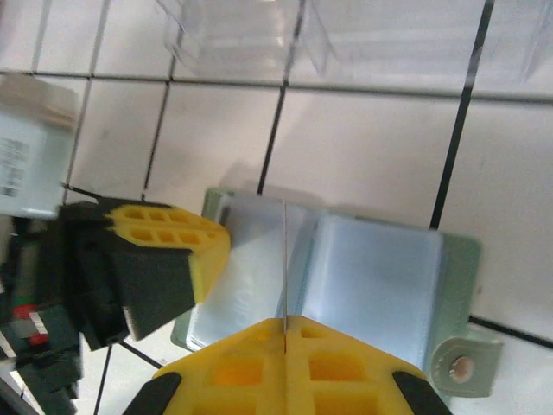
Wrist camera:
Which is further off, the spot at (217, 394) or the spot at (379, 135)?
A: the spot at (217, 394)
B: the spot at (379, 135)
B
How far back from the lens is the spot at (497, 143)?
A: 27.0 centimeters
B: 15.3 centimeters
B
what's the real distance the spot at (110, 183) to the spot at (288, 316)
A: 23.8 centimeters
B: 14.5 centimeters
A
Please compute the straight-line distance between the spot at (497, 143) and the spot at (307, 156).
A: 22.0 centimeters
B: 9.3 centimeters
C: 14.3 centimeters
B
Let me know the depth of the spot at (307, 156).
A: 19.6 centimeters
B: 42.6 centimeters
A
Identify the one closer to the camera: the spot at (110, 183) or the spot at (288, 316).
A: the spot at (110, 183)
B: the spot at (288, 316)
B
